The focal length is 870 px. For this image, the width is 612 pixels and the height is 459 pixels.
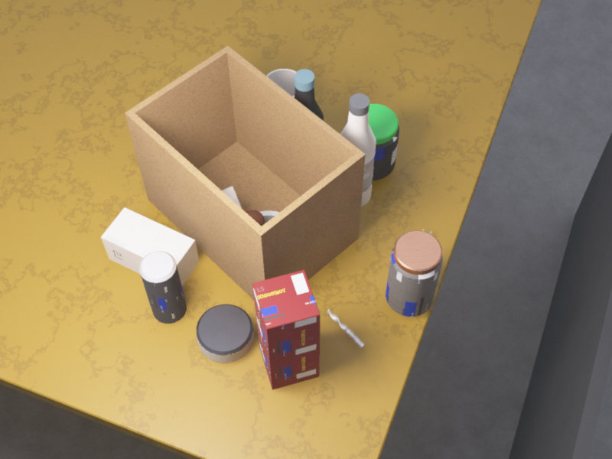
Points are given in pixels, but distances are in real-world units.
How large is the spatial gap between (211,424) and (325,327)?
227 millimetres

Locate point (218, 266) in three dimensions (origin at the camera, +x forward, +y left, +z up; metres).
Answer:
(1.390, 0.140, -0.059)

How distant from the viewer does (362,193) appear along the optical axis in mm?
1425

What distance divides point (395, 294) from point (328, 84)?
0.49 m

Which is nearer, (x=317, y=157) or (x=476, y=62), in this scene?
(x=317, y=157)

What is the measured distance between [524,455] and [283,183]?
704 millimetres

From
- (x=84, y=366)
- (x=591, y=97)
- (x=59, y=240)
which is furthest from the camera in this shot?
(x=591, y=97)

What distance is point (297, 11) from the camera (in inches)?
67.59

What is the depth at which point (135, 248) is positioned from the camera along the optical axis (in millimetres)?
1333

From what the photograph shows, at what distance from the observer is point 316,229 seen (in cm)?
127.7

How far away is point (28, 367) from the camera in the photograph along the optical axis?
4.248ft

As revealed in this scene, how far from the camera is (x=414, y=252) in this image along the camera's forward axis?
123.9 cm

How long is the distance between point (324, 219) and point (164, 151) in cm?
25.3

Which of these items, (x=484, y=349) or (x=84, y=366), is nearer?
(x=84, y=366)

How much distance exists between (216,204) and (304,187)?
0.816ft

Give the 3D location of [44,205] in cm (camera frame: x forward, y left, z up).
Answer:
(145.9, 43.9, 4.0)

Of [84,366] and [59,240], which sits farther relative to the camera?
[59,240]

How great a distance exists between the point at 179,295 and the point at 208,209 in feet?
0.45

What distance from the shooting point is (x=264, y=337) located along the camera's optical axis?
1.18 metres

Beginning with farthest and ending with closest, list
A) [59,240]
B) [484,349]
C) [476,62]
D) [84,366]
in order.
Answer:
[484,349] → [476,62] → [59,240] → [84,366]

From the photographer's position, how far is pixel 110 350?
130.9 cm

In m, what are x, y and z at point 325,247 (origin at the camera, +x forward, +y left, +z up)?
(1.343, -0.030, -0.028)

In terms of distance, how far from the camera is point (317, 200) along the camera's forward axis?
1.22 m
